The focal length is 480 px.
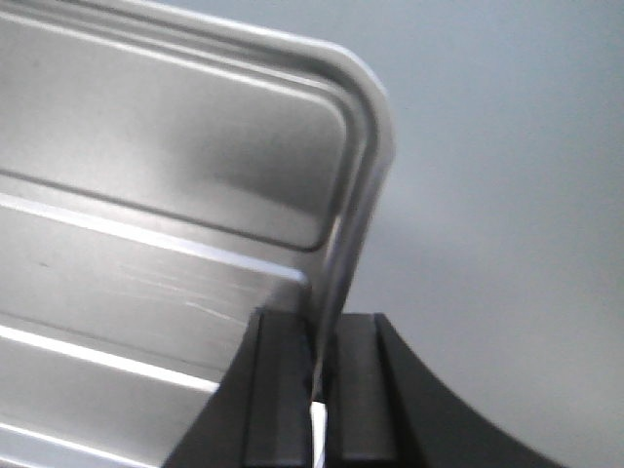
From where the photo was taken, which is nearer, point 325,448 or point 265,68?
point 325,448

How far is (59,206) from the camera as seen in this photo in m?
0.12

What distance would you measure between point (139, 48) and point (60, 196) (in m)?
0.04

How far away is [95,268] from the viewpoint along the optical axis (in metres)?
0.12

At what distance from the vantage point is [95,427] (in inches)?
5.70

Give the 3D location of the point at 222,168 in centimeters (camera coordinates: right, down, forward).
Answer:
(-2.1, -1.1, 11.3)

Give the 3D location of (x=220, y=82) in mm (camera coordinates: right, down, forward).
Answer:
(-20, -29, 108)

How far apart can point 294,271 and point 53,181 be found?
6.3 centimetres

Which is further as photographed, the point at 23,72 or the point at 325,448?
the point at 23,72

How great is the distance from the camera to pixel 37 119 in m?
0.12

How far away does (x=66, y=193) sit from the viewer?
120 mm

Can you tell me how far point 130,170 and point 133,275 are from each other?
2.8cm

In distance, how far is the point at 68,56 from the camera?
0.11 meters

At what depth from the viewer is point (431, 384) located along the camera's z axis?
0.08 meters

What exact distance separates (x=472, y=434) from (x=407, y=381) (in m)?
0.02

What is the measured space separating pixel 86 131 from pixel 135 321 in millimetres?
51

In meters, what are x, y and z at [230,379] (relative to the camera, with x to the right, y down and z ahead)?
(-0.014, 0.029, 0.086)

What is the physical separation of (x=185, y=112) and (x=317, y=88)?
31 millimetres

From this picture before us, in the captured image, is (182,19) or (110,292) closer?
(182,19)

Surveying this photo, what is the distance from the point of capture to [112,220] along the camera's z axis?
0.397ft

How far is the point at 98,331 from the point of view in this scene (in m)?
0.13
